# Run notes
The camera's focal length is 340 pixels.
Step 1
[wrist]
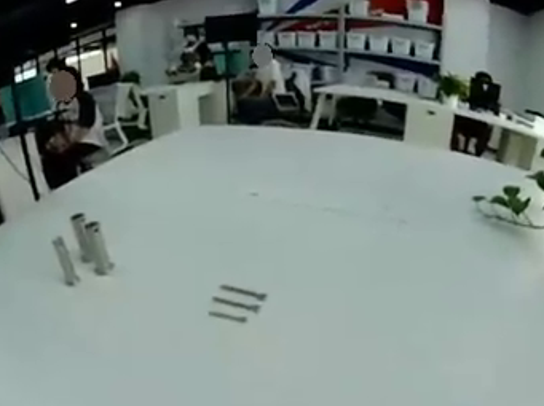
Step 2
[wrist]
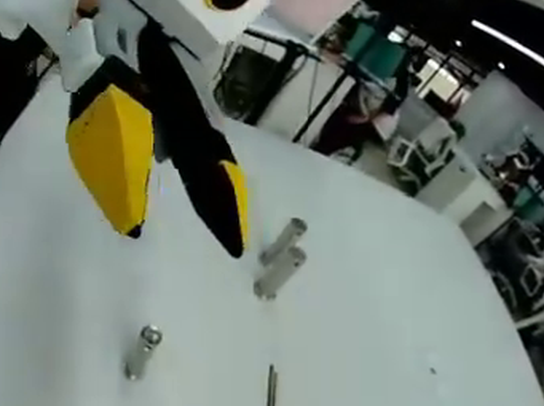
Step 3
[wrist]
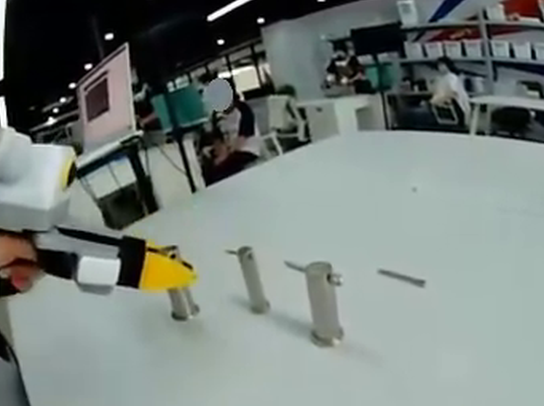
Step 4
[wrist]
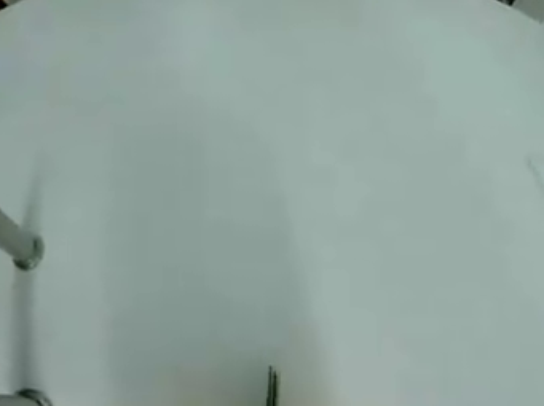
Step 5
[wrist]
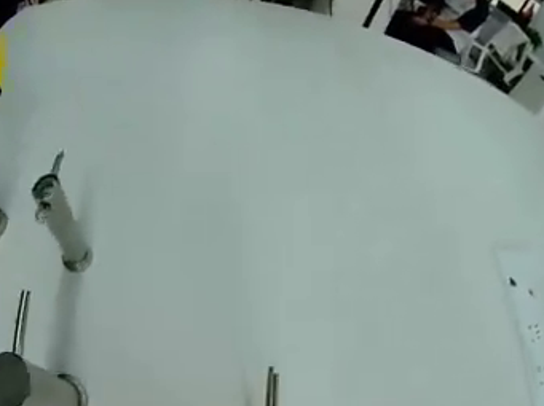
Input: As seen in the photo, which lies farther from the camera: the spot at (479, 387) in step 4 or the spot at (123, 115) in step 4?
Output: The spot at (123, 115) in step 4 lies farther out.
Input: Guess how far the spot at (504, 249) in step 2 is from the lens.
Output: Somewhere near 334.9 centimetres.
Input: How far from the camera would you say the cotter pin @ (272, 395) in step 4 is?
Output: The depth is 11.1 centimetres.
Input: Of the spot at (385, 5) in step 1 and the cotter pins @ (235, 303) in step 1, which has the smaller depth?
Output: The closer one is the cotter pins @ (235, 303) in step 1.
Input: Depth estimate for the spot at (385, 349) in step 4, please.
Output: Depth: 12.6 centimetres.
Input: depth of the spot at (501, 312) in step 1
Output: It's 31.0 centimetres away.
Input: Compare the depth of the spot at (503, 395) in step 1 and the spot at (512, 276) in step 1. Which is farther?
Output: The spot at (512, 276) in step 1 is the farther one.
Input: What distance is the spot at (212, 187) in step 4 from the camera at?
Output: Looks like 16.1 centimetres.
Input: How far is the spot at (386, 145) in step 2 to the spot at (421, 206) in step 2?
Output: Straight line: 164.2 centimetres.
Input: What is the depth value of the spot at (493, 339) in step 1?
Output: Roughly 27.2 centimetres from the viewpoint.
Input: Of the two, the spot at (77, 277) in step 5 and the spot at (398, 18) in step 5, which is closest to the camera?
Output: The closer one is the spot at (77, 277) in step 5.
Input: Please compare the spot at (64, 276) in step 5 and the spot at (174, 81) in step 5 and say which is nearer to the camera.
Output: the spot at (64, 276) in step 5
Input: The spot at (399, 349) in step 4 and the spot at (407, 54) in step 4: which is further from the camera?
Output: I'd go with the spot at (407, 54) in step 4.
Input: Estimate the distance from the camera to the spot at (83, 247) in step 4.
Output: About 13.8 centimetres from the camera.
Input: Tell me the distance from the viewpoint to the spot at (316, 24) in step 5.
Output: Depth: 46.9 centimetres.
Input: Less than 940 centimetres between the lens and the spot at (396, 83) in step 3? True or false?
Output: True
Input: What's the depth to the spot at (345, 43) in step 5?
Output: I'd say 44.7 centimetres.
